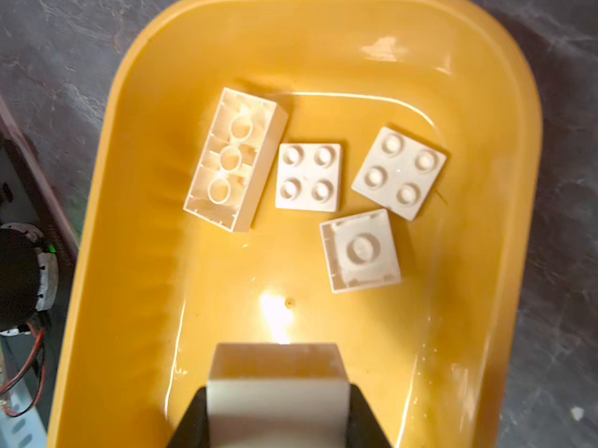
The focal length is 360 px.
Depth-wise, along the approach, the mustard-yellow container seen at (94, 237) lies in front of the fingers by 7.6 cm.
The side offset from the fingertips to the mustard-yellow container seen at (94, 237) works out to 7.5 cm to the left.
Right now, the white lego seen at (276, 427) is 1.7 cm from the gripper tips.
